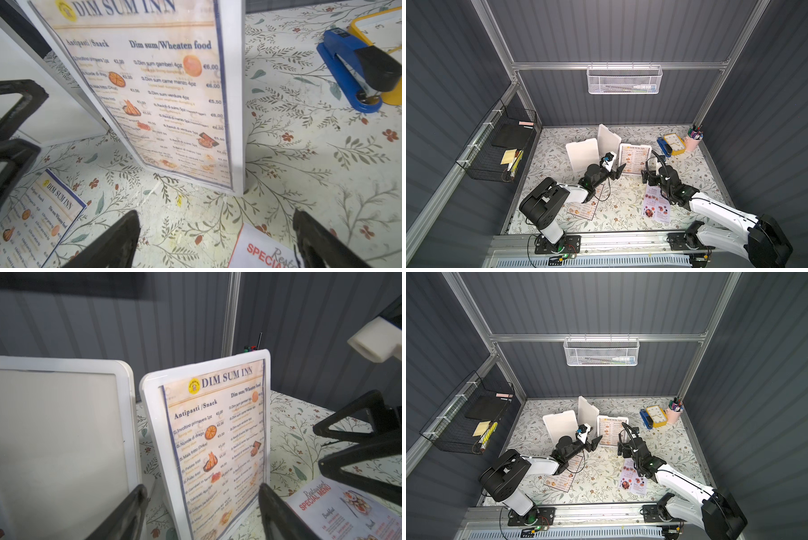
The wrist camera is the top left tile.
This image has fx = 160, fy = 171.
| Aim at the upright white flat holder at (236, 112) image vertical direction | Up. |
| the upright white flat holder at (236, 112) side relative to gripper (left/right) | Right. |
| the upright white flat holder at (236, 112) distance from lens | 127mm. |
